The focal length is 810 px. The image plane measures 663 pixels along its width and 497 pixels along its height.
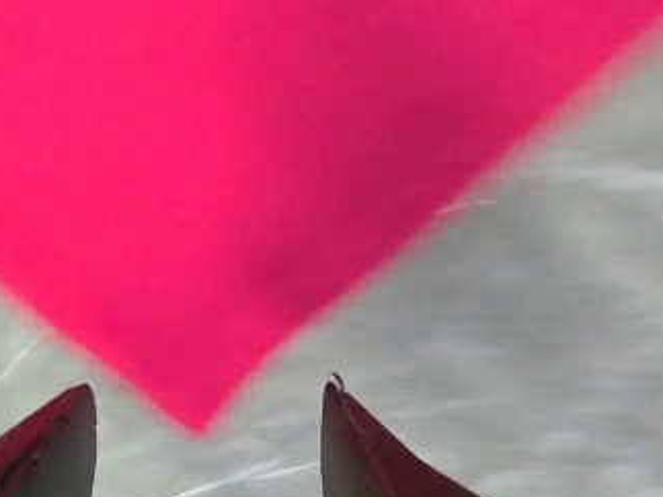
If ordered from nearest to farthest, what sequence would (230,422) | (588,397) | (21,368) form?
1. (21,368)
2. (230,422)
3. (588,397)

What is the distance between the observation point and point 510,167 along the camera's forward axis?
0.220m

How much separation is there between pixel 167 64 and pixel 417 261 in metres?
0.089

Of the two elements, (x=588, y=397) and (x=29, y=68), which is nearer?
(x=29, y=68)

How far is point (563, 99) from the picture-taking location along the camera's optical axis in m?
0.212

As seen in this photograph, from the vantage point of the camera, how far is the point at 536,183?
225mm

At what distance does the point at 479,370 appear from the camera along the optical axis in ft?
0.847

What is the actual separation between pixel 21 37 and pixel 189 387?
0.370 feet

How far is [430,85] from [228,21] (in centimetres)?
5.1

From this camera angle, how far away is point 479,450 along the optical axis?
27.9cm

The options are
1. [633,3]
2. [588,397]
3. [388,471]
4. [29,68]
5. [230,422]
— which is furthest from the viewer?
[588,397]

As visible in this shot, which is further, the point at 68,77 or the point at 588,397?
the point at 588,397

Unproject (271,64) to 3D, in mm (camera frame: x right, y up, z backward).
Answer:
(-14, 42, -191)

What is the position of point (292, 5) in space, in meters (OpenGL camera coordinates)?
(-0.009, 0.054, -0.185)

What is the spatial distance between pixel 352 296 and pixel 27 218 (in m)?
0.092

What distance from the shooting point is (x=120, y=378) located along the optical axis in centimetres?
23.3

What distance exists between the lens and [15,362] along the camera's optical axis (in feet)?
0.732

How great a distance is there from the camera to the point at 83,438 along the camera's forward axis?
0.423 ft

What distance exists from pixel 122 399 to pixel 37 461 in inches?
5.52

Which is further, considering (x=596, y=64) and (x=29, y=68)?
(x=596, y=64)

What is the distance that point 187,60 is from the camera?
0.186 meters

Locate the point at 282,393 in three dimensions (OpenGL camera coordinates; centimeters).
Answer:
(-1.6, -4.5, -24.8)

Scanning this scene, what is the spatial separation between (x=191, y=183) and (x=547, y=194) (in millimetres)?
96
